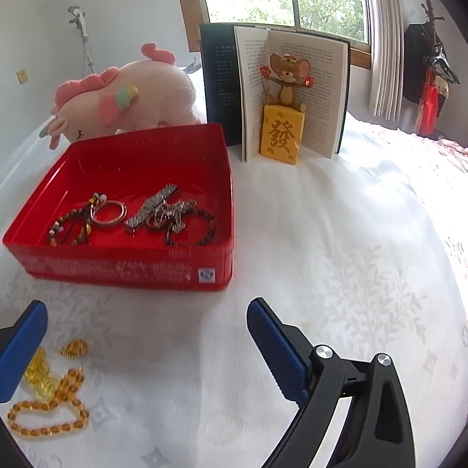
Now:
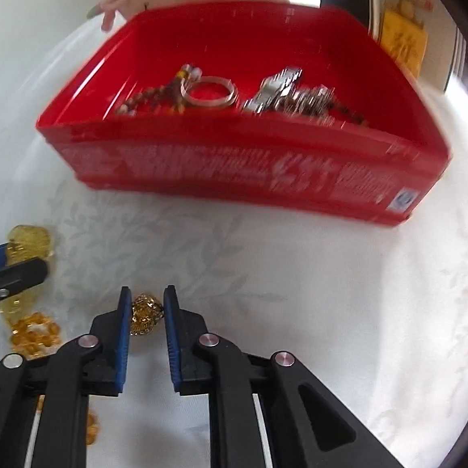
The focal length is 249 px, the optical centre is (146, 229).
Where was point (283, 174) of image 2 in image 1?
[123, 271]
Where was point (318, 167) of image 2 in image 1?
[138, 266]
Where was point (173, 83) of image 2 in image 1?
[87, 207]
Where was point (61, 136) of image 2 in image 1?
[15, 249]
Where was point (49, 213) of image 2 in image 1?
[10, 292]
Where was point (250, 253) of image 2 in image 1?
[114, 314]
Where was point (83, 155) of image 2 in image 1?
[27, 260]
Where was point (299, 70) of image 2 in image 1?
[174, 187]
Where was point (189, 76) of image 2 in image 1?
[97, 202]
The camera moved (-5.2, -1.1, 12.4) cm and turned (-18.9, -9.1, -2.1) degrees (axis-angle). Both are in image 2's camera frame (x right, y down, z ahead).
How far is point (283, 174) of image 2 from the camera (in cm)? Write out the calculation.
In image 1: (123, 271)
Lens distortion: too large to triangulate
Depth by eye ≈ 10.7 cm
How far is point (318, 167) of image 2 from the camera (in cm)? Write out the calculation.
In image 1: (138, 266)
Lens distortion: too large to triangulate
Depth by eye ≈ 9.2 cm
